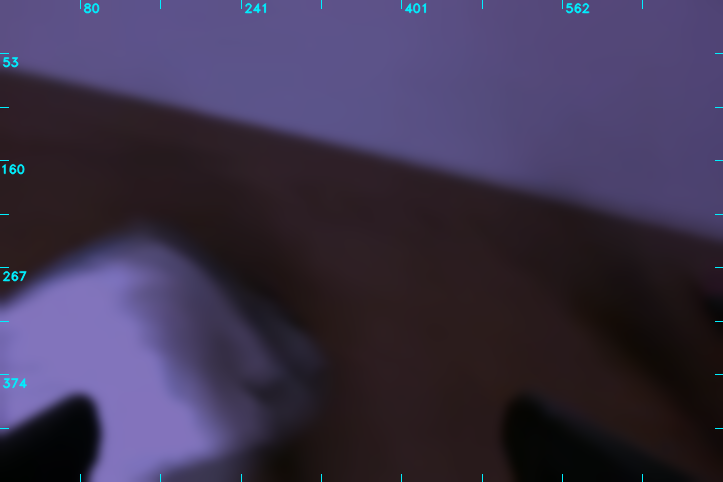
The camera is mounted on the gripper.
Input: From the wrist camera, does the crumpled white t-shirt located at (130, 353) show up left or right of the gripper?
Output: left
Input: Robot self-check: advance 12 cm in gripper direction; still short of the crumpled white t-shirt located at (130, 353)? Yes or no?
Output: yes
